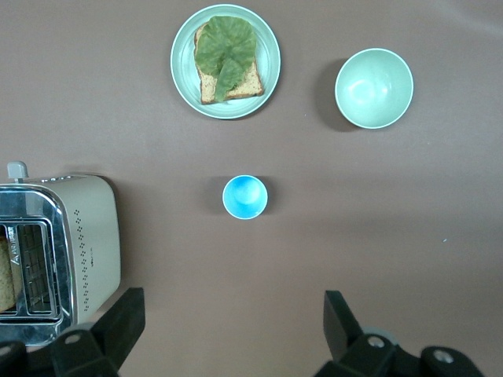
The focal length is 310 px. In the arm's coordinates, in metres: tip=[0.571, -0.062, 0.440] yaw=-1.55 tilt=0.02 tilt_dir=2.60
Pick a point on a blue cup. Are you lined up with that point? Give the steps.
Blue cup: pixel (245, 192)
Where the gripper would land: (251, 200)
Offset right in the picture ≈ -0.012 m
Offset up in the picture ≈ 0.015 m
Picture right, in the arm's axes = (cos(yaw), sin(yaw)) = (cos(-1.55), sin(-1.55)) = (0.021, -1.000)
Picture up, in the arm's axes = (-sin(yaw), cos(yaw)) = (1.000, 0.021)
Move = offset right × picture right + offset up × picture up = -0.012 × (0.021, -1.000) + 0.015 × (1.000, 0.021) = (0.015, 0.012) m
Goal = tip + move = (0.571, -0.062) + (0.015, 0.012) = (0.586, -0.050) m
Distance to move = √(0.015² + 0.012²) = 0.019 m
Lined up (within 0.02 m)? 0.019 < 0.02, so yes
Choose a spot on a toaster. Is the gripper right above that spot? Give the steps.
Toaster: pixel (58, 220)
Where the gripper would land: (251, 200)
Offset right in the picture ≈ -0.272 m
Offset up in the picture ≈ 0.001 m
Picture right, in the arm's axes = (cos(yaw), sin(yaw)) = (cos(-1.55), sin(-1.55)) = (0.021, -1.000)
Picture up, in the arm's axes = (-sin(yaw), cos(yaw)) = (1.000, 0.021)
Move = offset right × picture right + offset up × picture up = -0.272 × (0.021, -1.000) + 0.001 × (1.000, 0.021) = (-0.005, 0.272) m
Goal = tip + move = (0.571, -0.062) + (-0.005, 0.272) = (0.566, 0.210) m
Distance to move = √((-0.005)² + 0.272²) = 0.272 m
Lined up (within 0.02 m)? 0.272 ≥ 0.02, so no
